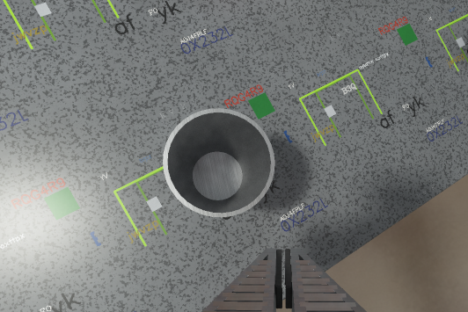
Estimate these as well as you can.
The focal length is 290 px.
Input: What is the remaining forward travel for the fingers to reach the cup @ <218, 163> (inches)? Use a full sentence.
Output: Looking down the gripper's axis, the fingertips are behind the cup @ <218, 163> by 7.1 in.
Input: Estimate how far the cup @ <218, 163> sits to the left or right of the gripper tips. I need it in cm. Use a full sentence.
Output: The sideways correction needed to align the end effector with the cup @ <218, 163> is 6.2 cm left.
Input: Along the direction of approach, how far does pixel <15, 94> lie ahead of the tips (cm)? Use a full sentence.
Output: Along the gripper's pointing direction, pixel <15, 94> lies ahead of the fingertips by 16.8 cm.
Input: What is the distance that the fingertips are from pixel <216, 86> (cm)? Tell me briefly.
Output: The distance from the fingertips to pixel <216, 86> is 23.3 cm.
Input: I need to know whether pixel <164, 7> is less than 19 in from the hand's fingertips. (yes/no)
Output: yes
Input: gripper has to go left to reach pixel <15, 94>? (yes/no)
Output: yes
